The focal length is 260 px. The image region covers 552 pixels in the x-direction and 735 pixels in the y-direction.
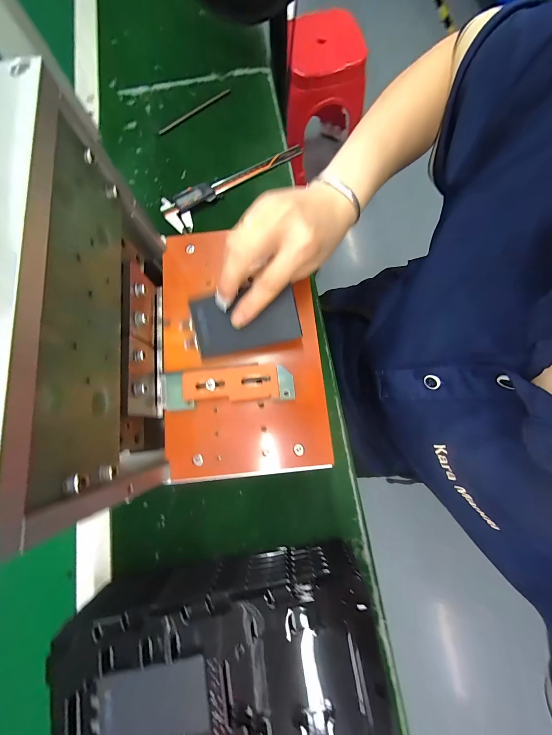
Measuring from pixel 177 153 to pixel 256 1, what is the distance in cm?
25.1

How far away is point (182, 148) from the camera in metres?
0.416

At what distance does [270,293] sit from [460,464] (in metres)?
0.188

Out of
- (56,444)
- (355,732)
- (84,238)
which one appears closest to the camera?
(56,444)

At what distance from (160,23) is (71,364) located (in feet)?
2.330

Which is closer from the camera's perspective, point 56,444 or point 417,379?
point 56,444

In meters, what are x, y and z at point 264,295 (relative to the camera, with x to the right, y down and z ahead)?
(-0.009, -0.056, 0.204)

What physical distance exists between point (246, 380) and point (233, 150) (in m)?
0.414

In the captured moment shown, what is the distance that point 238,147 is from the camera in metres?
0.421

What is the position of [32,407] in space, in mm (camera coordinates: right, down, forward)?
(-100, 17, 107)

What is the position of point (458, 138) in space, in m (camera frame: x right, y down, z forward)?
(0.162, -0.202, 0.232)

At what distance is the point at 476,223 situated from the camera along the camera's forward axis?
7.64 inches

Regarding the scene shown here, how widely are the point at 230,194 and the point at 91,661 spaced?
0.552m

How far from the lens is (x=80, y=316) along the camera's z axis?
0.143m

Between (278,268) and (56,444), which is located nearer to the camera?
(56,444)

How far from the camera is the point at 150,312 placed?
23.0 centimetres

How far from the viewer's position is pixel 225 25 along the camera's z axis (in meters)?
0.416

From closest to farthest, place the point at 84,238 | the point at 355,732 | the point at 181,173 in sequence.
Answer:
the point at 84,238 → the point at 355,732 → the point at 181,173

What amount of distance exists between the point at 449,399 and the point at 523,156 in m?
0.168

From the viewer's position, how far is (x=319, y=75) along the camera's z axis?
84.0cm

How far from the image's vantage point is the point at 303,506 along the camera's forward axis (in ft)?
1.123

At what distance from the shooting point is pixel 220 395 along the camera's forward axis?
0.716 ft

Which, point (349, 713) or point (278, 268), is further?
point (349, 713)
